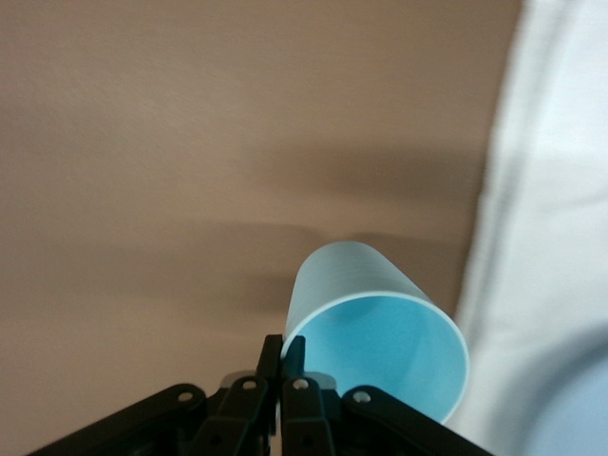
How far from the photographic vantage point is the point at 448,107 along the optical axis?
0.224 metres

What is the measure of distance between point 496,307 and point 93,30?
30.7 cm

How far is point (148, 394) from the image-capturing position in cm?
26.4

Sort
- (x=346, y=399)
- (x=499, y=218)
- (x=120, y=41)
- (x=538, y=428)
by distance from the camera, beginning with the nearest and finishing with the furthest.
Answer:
1. (x=346, y=399)
2. (x=120, y=41)
3. (x=499, y=218)
4. (x=538, y=428)

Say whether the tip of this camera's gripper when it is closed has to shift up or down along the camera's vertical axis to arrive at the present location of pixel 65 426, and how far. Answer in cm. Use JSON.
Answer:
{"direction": "down", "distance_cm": 8.0}

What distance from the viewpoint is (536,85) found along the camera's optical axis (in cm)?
22.1

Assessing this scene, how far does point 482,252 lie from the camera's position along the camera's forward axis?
243 millimetres

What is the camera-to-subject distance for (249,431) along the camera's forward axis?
9.2 centimetres

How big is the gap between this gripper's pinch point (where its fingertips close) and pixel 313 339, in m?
0.058

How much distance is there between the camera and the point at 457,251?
244mm

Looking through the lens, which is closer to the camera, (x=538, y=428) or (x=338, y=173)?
(x=338, y=173)

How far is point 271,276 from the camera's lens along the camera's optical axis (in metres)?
0.247

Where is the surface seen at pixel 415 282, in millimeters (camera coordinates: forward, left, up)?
(249, -73, -34)

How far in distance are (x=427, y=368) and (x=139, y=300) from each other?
18.8cm

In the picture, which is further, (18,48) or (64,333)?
(64,333)

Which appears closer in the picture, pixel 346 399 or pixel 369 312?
pixel 346 399

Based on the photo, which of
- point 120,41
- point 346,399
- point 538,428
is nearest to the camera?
point 346,399

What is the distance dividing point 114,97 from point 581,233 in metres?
0.308

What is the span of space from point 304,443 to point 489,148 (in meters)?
0.211

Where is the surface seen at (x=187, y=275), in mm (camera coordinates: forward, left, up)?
(246, 80, -29)

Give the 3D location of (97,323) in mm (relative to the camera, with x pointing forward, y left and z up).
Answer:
(252, 145, -63)

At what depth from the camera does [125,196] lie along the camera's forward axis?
9.23 inches

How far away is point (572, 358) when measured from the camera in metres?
0.257

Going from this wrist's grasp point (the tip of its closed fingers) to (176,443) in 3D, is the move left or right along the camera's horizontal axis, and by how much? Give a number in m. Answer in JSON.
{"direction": "left", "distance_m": 0.028}

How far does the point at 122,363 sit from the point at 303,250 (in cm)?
15.3

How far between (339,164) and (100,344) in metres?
0.206

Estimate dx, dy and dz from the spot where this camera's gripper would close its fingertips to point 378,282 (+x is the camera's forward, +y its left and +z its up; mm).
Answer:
(-16, -39, 42)
